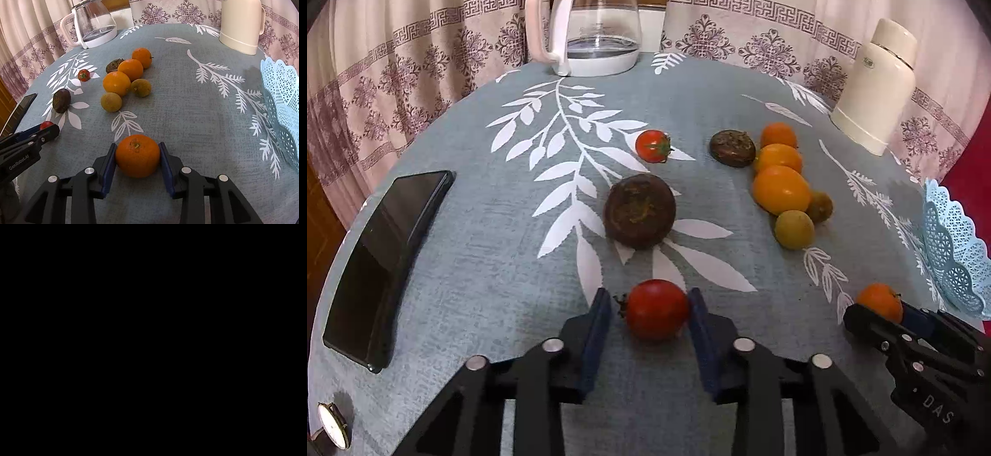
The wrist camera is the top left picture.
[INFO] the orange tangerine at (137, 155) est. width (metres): 0.037
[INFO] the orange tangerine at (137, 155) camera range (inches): 3.7
